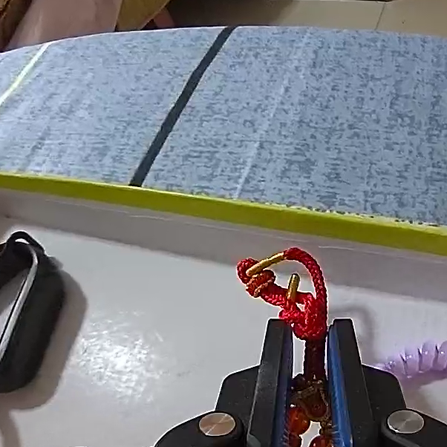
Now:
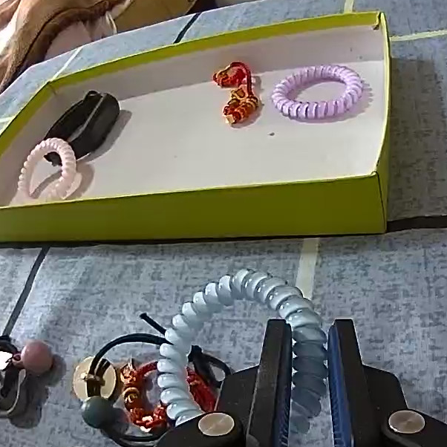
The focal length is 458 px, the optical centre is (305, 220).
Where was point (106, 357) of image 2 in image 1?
out of view
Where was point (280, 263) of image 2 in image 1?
out of view
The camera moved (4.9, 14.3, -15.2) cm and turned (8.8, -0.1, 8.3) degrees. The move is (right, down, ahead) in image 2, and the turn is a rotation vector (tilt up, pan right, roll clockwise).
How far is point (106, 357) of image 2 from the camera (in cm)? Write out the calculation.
Same point in image 1: out of view, so can't triangulate
Estimated depth ≈ 17.6 cm
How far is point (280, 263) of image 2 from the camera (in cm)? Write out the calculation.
Same point in image 1: out of view, so can't triangulate
Estimated depth ≈ 18.9 cm
